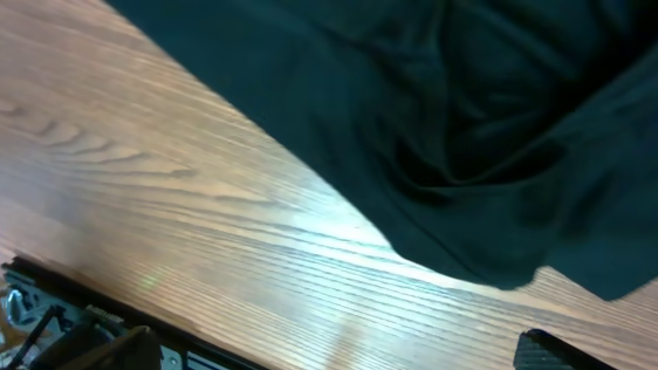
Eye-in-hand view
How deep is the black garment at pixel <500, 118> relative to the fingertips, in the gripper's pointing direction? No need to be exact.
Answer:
Estimated 15 cm.
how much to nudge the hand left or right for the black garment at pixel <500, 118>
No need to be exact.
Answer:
Approximately 9 cm right.
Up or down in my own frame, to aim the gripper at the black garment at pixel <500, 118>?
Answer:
Shift up.
